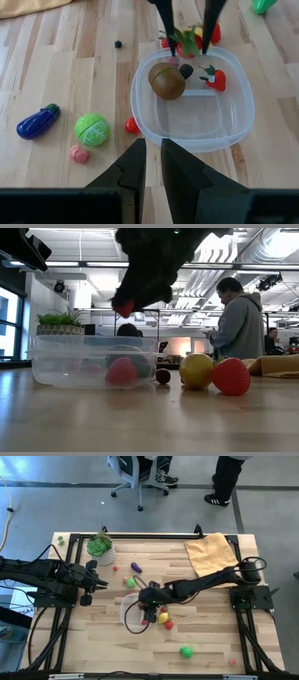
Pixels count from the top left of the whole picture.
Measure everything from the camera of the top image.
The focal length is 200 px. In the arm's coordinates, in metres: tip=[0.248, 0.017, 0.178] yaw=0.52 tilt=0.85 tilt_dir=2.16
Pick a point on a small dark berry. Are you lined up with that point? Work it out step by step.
Small dark berry: pixel (186, 71)
Going straight down, the gripper lands at: (157, 194)
Offset right in the image ≈ 0.058 m
Offset up in the image ≈ 0.195 m
Image right, in the arm's axes = (cos(yaw), sin(yaw)) = (cos(0.52), sin(0.52)) = (0.868, 0.497)
Image up, in the arm's axes = (-sin(yaw), cos(yaw)) = (-0.497, 0.868)
Move = offset right * image right + offset up * image up = 0.058 * (0.868, 0.497) + 0.195 * (-0.497, 0.868) = (-0.047, 0.198) m
New position = tip + move = (0.248, 0.017) + (-0.047, 0.198) = (0.201, 0.215) m
Distance to move = sqrt((-0.047)^2 + 0.198^2) = 0.204 m
Lined up (within 0.02 m)? 0.204 >= 0.02, so no
